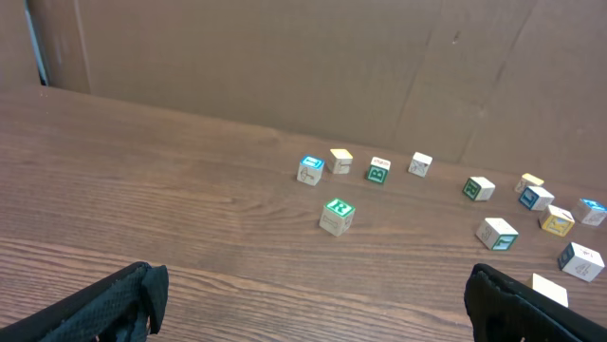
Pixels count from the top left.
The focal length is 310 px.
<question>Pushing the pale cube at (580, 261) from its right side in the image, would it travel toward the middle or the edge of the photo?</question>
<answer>the middle</answer>
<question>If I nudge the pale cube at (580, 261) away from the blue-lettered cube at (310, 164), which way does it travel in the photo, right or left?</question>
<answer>right</answer>
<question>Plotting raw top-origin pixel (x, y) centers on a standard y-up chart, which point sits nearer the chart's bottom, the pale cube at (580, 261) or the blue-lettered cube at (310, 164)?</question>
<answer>the blue-lettered cube</answer>
